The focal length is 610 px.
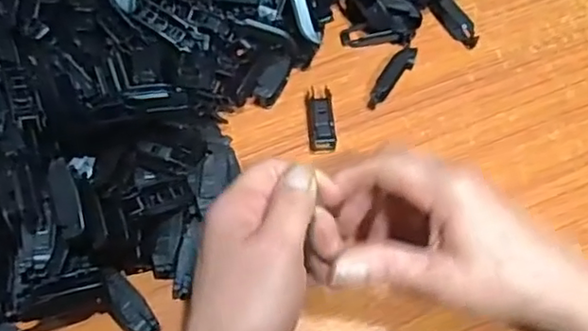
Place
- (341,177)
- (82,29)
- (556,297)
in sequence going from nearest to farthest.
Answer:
(556,297) → (341,177) → (82,29)

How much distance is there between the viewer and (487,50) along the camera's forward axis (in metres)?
0.46

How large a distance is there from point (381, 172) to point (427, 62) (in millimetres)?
154

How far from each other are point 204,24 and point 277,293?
22.2cm

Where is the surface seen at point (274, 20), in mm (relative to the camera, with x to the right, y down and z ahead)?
(-14, -103, 433)

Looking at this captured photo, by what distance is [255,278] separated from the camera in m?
0.28

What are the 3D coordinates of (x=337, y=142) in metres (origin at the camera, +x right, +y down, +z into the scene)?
(0.030, -0.016, 0.422)

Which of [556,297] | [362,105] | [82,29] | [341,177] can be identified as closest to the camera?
[556,297]

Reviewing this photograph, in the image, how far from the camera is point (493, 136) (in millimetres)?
431

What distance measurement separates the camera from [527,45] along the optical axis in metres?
0.47

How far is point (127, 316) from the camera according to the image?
1.170 ft

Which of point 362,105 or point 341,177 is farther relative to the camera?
point 362,105

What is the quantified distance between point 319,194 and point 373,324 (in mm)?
96

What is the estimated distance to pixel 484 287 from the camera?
299mm

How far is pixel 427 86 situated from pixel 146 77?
202 millimetres

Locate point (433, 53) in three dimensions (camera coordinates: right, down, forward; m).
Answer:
(0.105, -0.085, 0.461)

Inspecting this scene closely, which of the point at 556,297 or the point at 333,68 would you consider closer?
the point at 556,297

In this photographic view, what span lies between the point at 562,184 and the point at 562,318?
0.14 meters

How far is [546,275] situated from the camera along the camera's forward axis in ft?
0.97

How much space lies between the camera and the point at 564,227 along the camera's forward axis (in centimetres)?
39.8

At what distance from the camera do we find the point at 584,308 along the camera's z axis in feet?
0.96

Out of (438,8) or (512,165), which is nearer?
(512,165)

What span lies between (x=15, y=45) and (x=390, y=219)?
0.848ft
